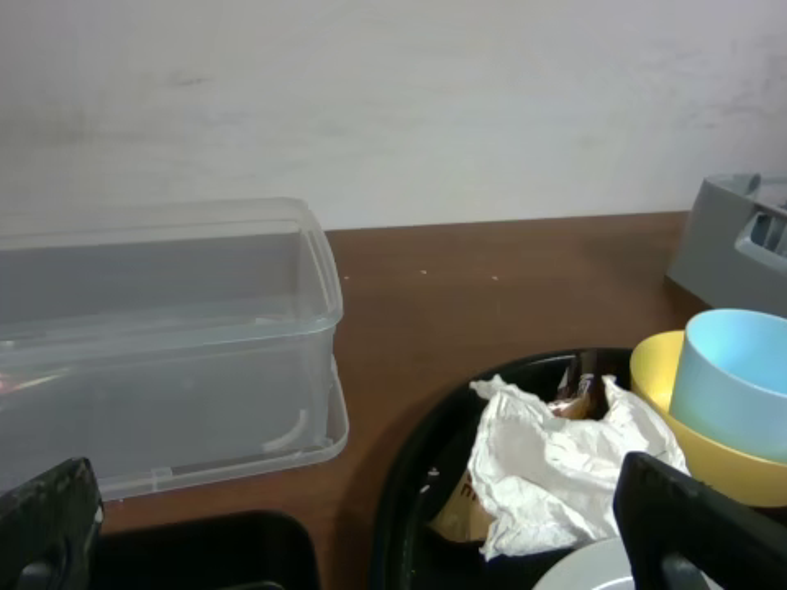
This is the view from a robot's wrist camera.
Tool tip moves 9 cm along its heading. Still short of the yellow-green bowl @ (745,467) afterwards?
yes
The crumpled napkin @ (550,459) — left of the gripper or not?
no
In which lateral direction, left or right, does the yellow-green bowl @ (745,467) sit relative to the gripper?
right
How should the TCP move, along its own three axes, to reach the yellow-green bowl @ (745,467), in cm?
right 19.7 cm, then down 12.6 cm, then forward 13.4 cm
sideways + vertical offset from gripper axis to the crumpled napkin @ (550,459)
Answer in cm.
right 9.3 cm, then down 11.5 cm
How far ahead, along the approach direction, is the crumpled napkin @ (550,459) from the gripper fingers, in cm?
12.9 cm
